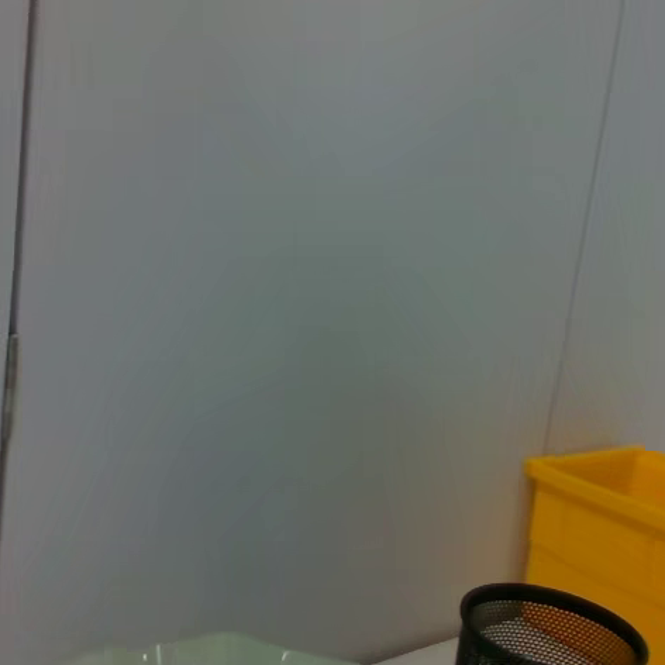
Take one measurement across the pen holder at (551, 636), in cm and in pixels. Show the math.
Actual span ~ 8.4 cm
Edge pixels: (461, 629), (634, 629)
Span in the image = 634 - 461 = 173 px
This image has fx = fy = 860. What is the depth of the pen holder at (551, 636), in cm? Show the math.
Distance = focal length * actual span / span in the image = 860 * 8.4 / 173 = 41.8 cm
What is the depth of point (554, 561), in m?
0.593
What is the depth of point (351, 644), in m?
0.532
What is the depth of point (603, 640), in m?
0.412
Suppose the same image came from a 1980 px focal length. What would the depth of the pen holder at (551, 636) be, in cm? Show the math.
Distance = focal length * actual span / span in the image = 1980 * 8.4 / 173 = 96.1 cm
